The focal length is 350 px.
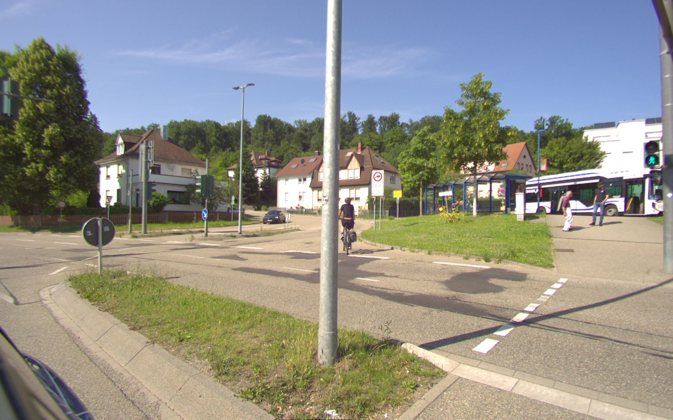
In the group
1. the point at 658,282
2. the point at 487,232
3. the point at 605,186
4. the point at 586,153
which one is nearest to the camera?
the point at 658,282

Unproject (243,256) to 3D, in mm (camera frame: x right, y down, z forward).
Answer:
(-2983, 1555, 11851)

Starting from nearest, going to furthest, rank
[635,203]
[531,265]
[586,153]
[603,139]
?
[531,265]
[635,203]
[586,153]
[603,139]

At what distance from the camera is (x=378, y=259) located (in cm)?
988

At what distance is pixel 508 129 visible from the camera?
19.7 metres

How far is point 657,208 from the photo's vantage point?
19.0m

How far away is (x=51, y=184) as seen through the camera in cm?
2990

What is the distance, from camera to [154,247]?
50.4 feet

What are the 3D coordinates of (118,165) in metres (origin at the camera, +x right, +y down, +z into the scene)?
(-25.89, -5.20, 42.60)

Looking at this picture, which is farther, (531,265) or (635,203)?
(635,203)

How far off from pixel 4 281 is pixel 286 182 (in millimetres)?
56310

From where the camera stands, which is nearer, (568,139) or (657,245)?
(657,245)

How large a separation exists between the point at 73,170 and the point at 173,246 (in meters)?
23.7

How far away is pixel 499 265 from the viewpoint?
848cm

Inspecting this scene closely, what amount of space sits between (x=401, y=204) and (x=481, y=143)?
30535 millimetres

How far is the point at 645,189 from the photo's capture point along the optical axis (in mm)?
19470

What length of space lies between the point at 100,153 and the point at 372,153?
38.7 m

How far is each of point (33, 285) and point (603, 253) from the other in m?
13.5

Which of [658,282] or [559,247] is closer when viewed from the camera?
[658,282]

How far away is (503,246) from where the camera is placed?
974 cm

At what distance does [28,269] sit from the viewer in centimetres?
961

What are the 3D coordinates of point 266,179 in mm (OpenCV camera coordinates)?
(-14651, -6380, 78958)

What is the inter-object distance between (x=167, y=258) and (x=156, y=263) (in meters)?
1.78
